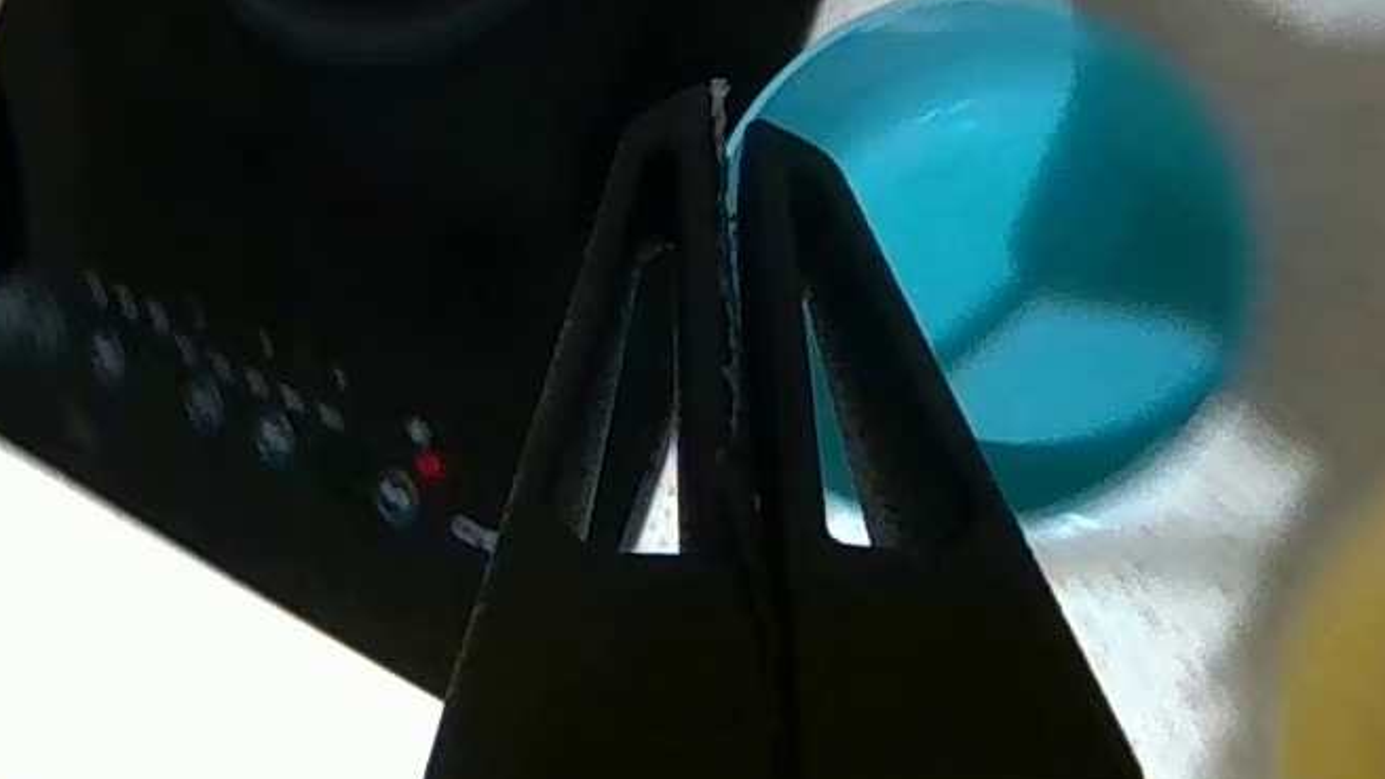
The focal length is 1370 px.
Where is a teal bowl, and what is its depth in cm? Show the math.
Position in the image: (1025, 237)
Endpoints: (905, 1), (1187, 424)
Size in the image = √((1187 − 905)² + (424 − 1)²) = 508 px
True size ≈ 10.5 cm
Distance from the camera = focal length × true size ÷ size in the image = 1370 × 10.5 ÷ 508 = 28.3 cm
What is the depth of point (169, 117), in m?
0.449
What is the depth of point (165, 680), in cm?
40.3
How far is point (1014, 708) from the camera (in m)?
0.073
